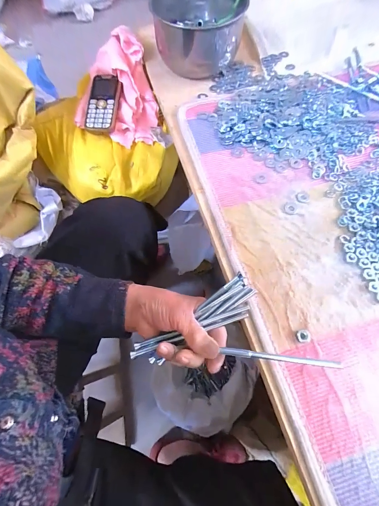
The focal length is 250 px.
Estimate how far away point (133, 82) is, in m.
0.462
